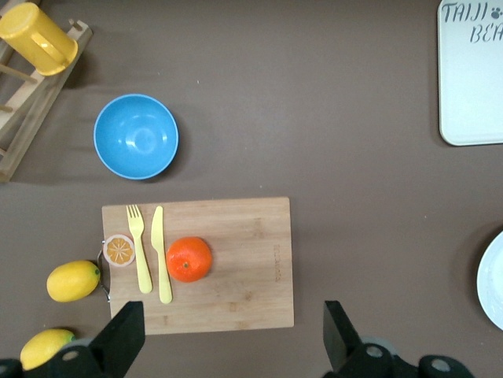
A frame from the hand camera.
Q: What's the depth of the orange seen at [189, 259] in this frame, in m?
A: Relative to the camera, the orange seen at [189, 259] sits at a depth of 0.483 meters.
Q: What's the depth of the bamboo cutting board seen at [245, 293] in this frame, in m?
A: Relative to the camera, the bamboo cutting board seen at [245, 293] sits at a depth of 0.549 meters.
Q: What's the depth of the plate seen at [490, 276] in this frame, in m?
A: Relative to the camera, the plate seen at [490, 276] sits at a depth of 0.549 meters.
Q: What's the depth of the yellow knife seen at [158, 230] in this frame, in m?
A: Relative to the camera, the yellow knife seen at [158, 230] sits at a depth of 0.535 meters.
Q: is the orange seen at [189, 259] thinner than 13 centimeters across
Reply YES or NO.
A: YES
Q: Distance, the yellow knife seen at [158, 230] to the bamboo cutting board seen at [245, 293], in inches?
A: Between the yellow knife seen at [158, 230] and the bamboo cutting board seen at [245, 293], the distance is 7.6 inches.
